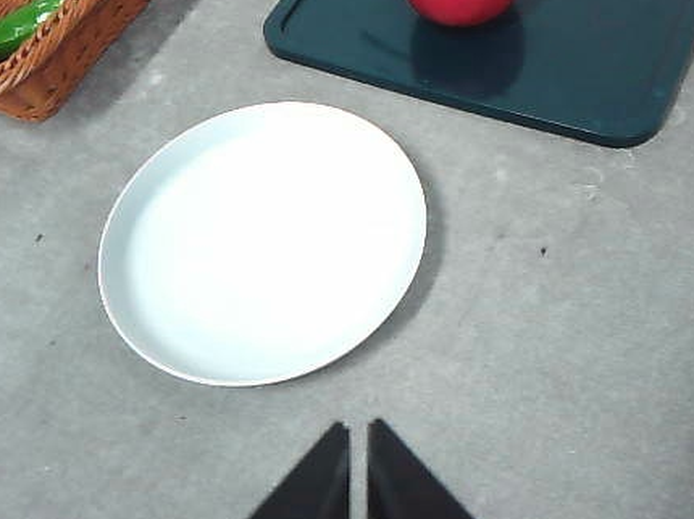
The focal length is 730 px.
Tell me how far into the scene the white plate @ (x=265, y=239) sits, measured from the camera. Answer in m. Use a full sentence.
The white plate @ (x=265, y=239) sits 0.415 m from the camera.
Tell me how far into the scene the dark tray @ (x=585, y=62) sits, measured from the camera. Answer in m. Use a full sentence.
The dark tray @ (x=585, y=62) sits 0.444 m from the camera.
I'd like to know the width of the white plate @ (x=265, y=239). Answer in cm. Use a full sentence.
From the image, the width of the white plate @ (x=265, y=239) is estimated at 18.4 cm.
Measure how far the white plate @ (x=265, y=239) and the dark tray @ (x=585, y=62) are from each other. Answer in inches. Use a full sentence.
The white plate @ (x=265, y=239) and the dark tray @ (x=585, y=62) sit about 8.7 in from each other.
